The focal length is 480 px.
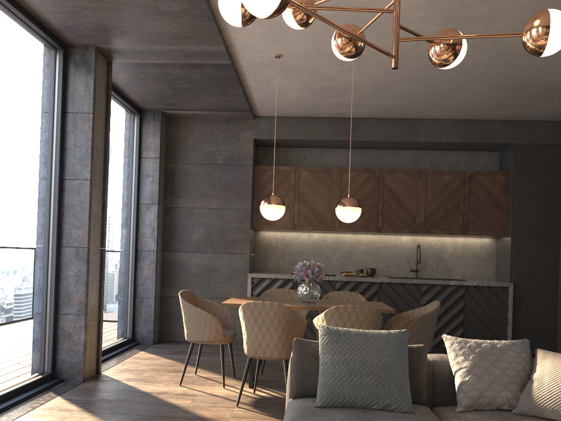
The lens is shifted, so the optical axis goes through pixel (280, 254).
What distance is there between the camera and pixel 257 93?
5579 millimetres

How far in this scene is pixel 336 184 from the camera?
6.54m

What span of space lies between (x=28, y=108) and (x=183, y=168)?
278cm

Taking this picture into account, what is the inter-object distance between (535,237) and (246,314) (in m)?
4.39

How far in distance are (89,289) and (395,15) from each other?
3469mm

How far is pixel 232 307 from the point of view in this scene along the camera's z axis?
255 inches

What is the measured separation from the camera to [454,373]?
110 inches

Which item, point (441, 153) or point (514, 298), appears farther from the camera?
point (441, 153)

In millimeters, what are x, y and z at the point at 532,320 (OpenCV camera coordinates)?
(3231, 848, 6210)

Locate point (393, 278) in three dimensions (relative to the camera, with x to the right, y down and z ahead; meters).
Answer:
(1.46, 0.31, 6.23)

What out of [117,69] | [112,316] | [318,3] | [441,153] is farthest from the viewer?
[441,153]

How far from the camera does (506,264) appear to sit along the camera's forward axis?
6.38 m

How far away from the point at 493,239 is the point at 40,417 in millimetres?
5893

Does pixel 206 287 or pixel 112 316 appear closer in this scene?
pixel 112 316

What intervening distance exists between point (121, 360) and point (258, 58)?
3.42 metres

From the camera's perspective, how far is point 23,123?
12.4 ft

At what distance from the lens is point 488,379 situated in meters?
2.66

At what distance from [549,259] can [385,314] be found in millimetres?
2199

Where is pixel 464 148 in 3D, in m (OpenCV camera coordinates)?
(2.53, -1.46, 6.65)

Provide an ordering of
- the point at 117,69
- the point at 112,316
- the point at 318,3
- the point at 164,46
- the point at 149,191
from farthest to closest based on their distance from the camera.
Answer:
the point at 149,191 → the point at 112,316 → the point at 117,69 → the point at 164,46 → the point at 318,3

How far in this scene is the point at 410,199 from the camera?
6480 mm

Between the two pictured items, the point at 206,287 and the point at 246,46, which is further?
the point at 206,287

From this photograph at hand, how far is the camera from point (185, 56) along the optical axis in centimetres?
448
